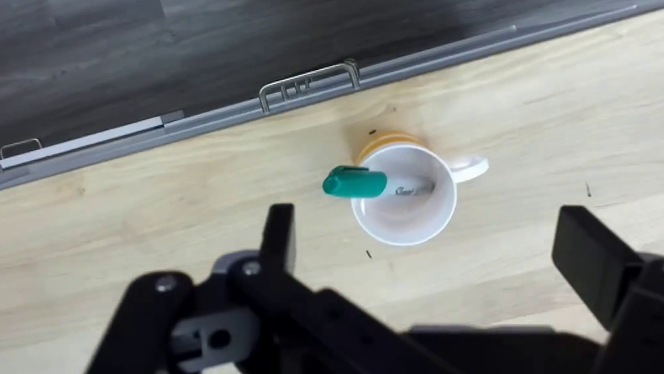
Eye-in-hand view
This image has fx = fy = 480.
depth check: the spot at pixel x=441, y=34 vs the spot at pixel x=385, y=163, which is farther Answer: The spot at pixel x=441, y=34.
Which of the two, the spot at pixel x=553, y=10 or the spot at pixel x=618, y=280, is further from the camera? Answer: The spot at pixel x=553, y=10.
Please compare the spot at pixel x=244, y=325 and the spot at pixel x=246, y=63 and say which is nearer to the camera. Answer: The spot at pixel x=244, y=325.
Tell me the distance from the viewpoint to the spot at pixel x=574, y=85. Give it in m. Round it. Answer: 0.39 meters.
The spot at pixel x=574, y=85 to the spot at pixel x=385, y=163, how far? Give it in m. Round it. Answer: 0.17 meters.
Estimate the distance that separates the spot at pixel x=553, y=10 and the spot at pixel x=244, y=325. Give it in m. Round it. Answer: 1.31 meters.
